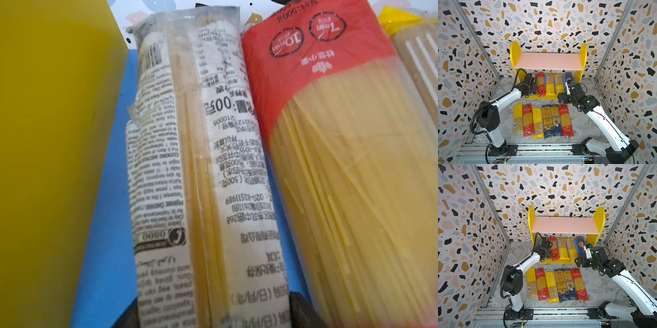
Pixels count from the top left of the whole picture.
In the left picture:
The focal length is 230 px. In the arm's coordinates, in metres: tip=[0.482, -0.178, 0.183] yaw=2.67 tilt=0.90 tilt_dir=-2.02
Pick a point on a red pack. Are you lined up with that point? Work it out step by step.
Red pack: at (357, 176)
Going straight down, the gripper lands at: (219, 311)
Gap right in the image: about 0.063 m
Gap up in the image: about 0.050 m
Image right, in the arm's axes = (cos(yaw), sin(yaw)) = (cos(2.67), sin(2.67)) = (-0.891, 0.454)
Image up, in the arm's axes = (-sin(yaw), cos(yaw)) = (-0.454, -0.891)
Move = gap right * image right + gap up * image up = 0.063 * (-0.891, 0.454) + 0.050 * (-0.454, -0.891) = (-0.079, -0.016) m
Target = tip + move = (0.482, -0.178) + (-0.079, -0.016) = (0.403, -0.194) m
Length of the move = sqrt((-0.079)^2 + (-0.016)^2) = 0.081 m
Lined up (within 0.02 m)? 0.081 >= 0.02, so no
